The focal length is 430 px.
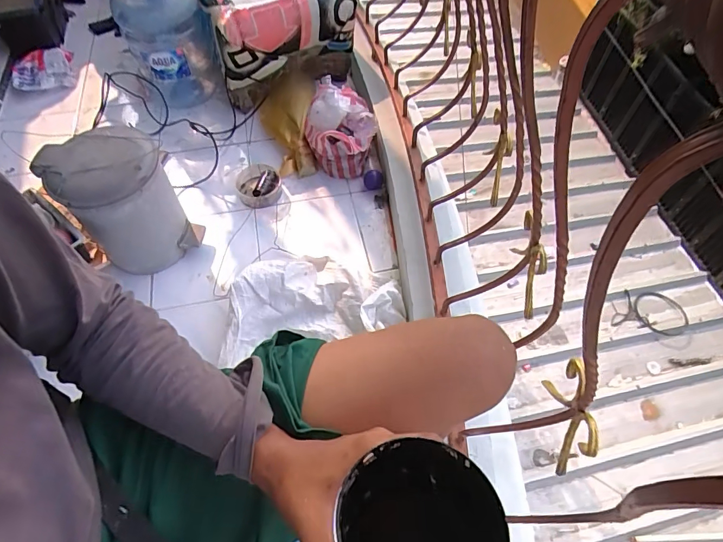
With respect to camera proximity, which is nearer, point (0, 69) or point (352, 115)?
point (352, 115)

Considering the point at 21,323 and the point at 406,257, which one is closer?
the point at 21,323

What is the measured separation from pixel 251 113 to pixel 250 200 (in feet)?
1.42

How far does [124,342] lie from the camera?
1.157 ft

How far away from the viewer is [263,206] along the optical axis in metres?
1.31

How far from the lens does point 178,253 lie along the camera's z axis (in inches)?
46.68

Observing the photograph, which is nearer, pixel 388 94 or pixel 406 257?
pixel 406 257

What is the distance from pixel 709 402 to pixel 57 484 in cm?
259.3

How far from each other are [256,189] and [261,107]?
0.38 m

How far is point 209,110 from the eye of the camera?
4.979ft

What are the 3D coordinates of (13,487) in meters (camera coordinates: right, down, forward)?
(-0.222, 0.138, 0.264)

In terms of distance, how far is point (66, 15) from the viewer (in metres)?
1.87

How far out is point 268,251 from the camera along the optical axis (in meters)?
1.21

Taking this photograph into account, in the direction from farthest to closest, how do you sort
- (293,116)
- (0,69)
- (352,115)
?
(0,69) → (293,116) → (352,115)

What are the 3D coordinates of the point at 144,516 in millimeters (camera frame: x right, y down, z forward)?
(-180, 203, 346)

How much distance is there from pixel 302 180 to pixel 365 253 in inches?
12.62

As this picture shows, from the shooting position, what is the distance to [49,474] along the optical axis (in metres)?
0.29

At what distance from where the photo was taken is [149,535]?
0.34m

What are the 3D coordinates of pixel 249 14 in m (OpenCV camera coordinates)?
(-0.330, -0.748, 1.239)

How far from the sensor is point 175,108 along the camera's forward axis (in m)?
1.53

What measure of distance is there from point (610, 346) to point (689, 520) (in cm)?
77.6

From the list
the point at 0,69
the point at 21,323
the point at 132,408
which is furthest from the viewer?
the point at 0,69

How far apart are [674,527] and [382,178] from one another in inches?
71.54
